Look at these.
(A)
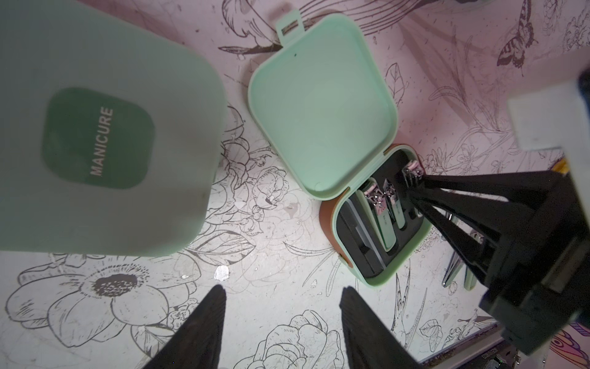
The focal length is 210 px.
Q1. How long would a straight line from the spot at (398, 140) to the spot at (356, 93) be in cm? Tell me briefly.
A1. My estimate is 6.6 cm.

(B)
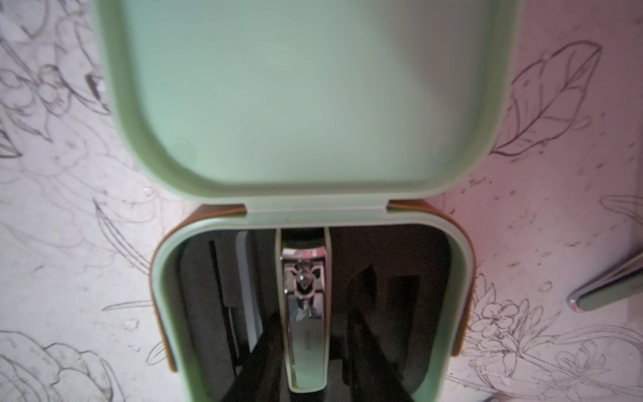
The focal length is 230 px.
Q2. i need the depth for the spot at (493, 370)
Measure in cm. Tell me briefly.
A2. Around 12.5 cm.

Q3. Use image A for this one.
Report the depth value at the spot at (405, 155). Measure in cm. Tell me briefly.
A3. Roughly 19.4 cm from the viewpoint.

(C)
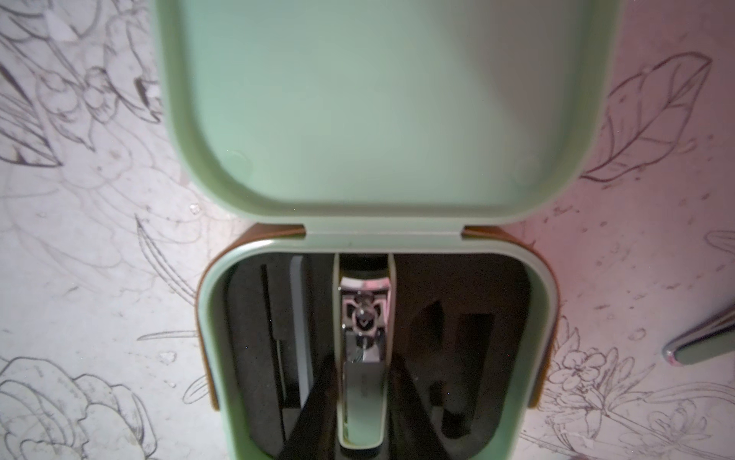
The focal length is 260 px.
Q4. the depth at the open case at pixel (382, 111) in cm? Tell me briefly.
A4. About 7.1 cm from the camera.

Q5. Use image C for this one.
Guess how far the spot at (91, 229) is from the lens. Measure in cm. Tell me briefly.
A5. I'd say 8.6 cm.

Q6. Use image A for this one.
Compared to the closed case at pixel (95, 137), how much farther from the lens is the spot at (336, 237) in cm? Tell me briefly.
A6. About 7.7 cm.

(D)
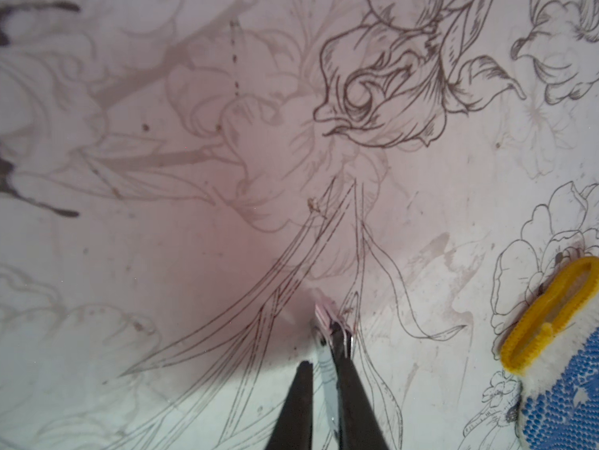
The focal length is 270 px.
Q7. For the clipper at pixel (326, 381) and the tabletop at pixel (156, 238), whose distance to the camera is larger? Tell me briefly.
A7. The clipper is deeper.

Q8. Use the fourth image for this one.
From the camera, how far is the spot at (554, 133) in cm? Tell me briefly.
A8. Roughly 11.4 cm.

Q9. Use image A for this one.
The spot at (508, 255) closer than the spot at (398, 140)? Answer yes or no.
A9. yes

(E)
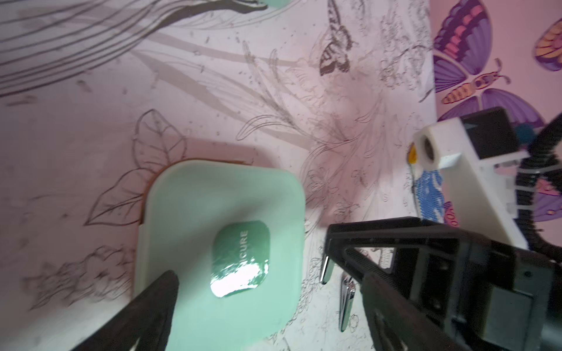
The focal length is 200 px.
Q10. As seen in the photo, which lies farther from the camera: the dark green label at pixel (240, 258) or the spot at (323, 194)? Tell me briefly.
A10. The spot at (323, 194) is farther.

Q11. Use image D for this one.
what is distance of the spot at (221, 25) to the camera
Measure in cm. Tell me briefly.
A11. That's 7.5 cm.

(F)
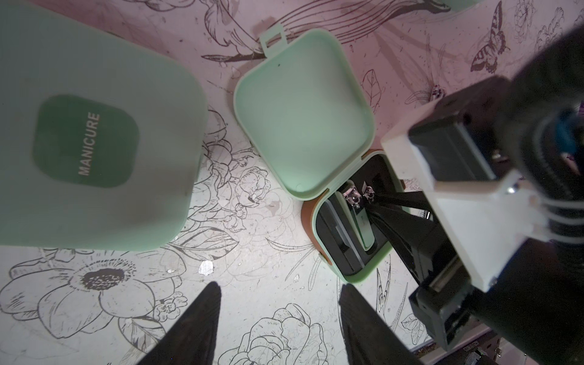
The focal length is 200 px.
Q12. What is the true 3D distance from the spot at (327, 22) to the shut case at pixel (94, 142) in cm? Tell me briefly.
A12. 18.4 cm or so.

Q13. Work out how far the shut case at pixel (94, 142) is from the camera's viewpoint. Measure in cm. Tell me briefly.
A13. It's 10.5 cm away.

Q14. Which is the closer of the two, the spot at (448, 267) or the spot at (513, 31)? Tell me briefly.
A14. the spot at (448, 267)

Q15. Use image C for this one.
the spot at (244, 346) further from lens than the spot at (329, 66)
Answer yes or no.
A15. yes

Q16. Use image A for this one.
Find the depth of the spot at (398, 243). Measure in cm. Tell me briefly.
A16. Its depth is about 21.1 cm.

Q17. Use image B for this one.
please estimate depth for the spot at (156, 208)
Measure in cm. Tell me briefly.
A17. It's roughly 8.4 cm from the lens.

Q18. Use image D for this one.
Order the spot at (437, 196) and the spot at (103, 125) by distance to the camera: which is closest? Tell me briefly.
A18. The spot at (103, 125) is nearer.

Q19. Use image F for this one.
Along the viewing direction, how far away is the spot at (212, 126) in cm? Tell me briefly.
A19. Somewhere near 15.1 cm.

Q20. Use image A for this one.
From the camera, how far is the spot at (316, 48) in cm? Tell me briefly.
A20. Roughly 15.6 cm.

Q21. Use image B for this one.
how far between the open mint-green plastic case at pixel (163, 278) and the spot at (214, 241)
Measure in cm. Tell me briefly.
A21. It comes to 1.8 cm.

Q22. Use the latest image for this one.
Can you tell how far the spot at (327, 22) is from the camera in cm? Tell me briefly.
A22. 17.2 cm, roughly.

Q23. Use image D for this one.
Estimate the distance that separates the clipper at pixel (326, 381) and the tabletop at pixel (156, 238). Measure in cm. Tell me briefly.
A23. 7.9 cm

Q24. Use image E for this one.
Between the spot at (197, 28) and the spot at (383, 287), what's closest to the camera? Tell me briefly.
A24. Going with the spot at (383, 287).

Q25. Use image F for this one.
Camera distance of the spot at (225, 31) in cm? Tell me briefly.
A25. The depth is 14.4 cm.

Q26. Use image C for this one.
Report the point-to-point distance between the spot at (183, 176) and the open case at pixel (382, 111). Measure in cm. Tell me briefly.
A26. They're about 6.5 cm apart.

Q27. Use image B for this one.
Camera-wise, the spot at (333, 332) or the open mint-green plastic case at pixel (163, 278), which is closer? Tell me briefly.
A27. The open mint-green plastic case at pixel (163, 278) sits closer.

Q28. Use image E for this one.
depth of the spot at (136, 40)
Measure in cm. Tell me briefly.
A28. Close to 11.0 cm.

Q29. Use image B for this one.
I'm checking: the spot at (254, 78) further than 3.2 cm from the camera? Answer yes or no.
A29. yes

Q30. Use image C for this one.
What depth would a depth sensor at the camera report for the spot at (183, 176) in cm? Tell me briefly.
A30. It's about 8.2 cm away.

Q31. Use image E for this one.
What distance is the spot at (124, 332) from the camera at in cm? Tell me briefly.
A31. About 6.2 cm.

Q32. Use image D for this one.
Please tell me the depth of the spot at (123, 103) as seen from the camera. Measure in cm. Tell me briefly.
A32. Close to 7.4 cm.

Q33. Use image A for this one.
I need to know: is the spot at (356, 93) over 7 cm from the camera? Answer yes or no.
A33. yes

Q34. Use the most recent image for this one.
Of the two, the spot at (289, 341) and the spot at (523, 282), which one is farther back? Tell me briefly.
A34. The spot at (289, 341) sits farther back.

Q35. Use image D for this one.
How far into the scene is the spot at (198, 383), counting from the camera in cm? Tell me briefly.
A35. It's roughly 9.6 cm from the lens.

